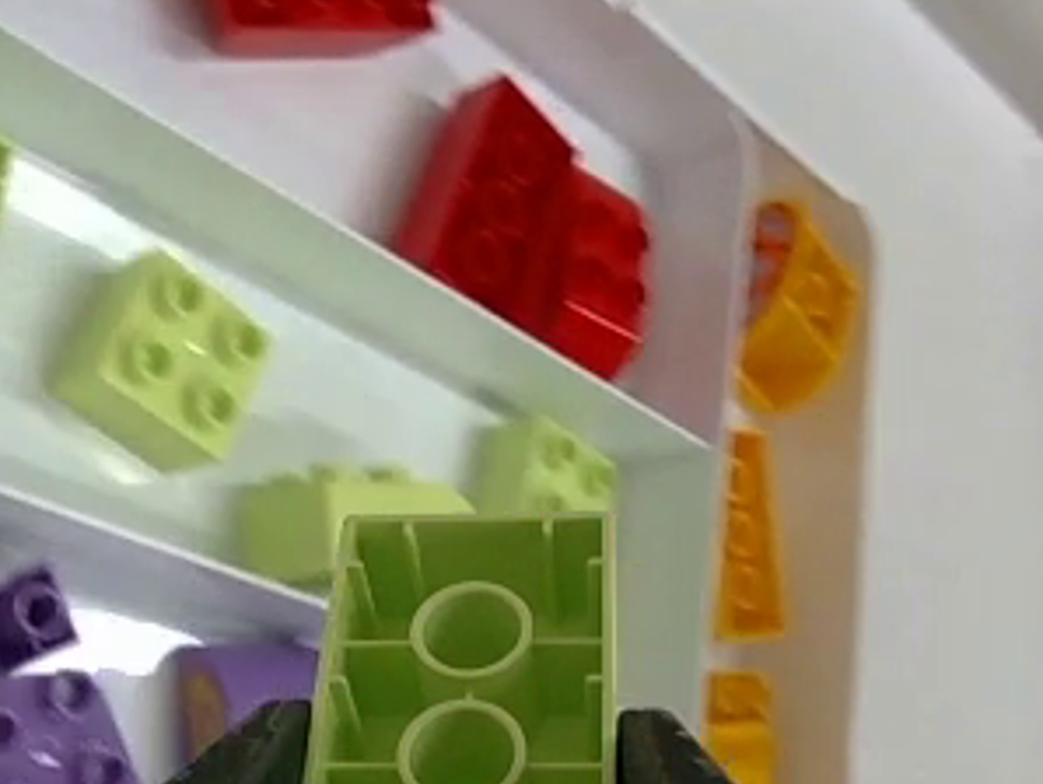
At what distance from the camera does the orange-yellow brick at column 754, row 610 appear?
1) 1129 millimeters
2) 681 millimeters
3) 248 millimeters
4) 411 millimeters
4
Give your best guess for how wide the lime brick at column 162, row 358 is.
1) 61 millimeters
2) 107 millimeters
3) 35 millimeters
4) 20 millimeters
3
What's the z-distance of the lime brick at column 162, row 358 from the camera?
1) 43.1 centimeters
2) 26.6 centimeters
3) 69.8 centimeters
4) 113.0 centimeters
2
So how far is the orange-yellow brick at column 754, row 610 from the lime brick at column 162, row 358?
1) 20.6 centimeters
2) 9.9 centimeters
1
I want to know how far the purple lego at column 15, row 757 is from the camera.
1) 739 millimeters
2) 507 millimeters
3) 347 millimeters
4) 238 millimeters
4
